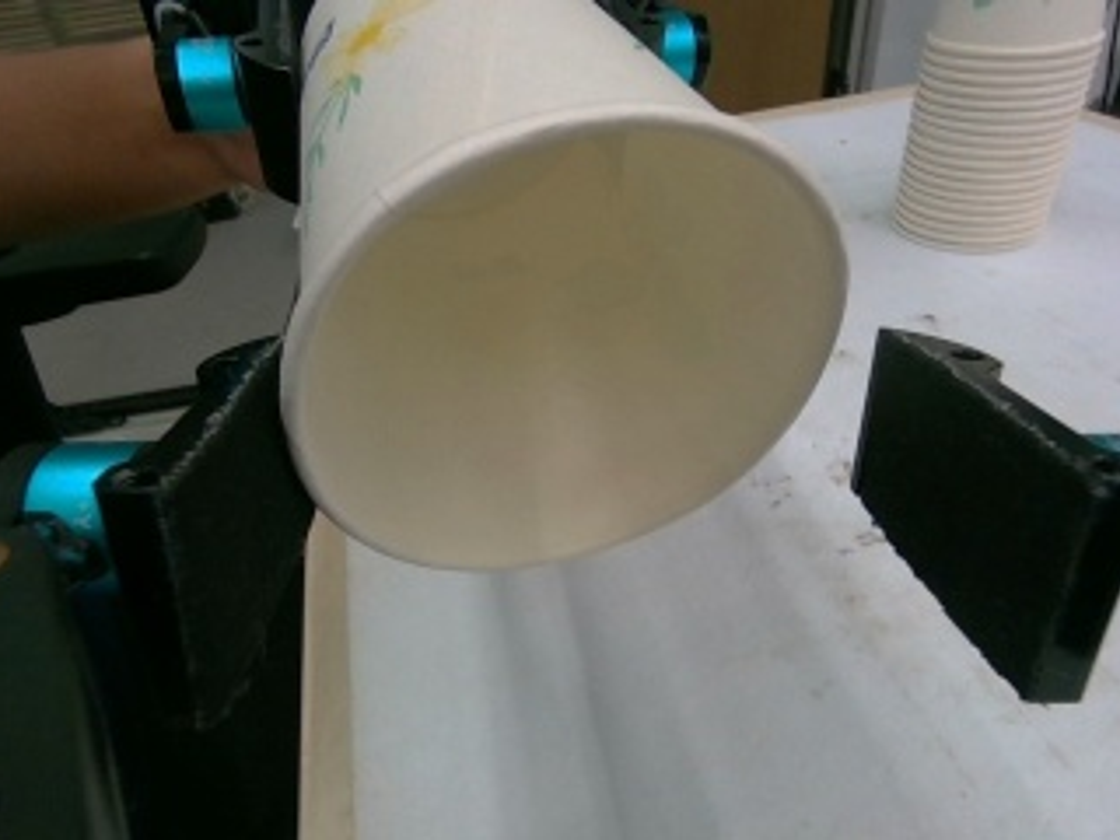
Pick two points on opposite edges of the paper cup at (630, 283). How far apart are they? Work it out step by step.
Actual size ~ 7.2 cm
Endpoints: (302, 283), (845, 283)
Size in the image = 845 - 302 = 543 px
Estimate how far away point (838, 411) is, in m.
0.287
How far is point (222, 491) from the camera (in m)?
0.079
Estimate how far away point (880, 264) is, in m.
0.378
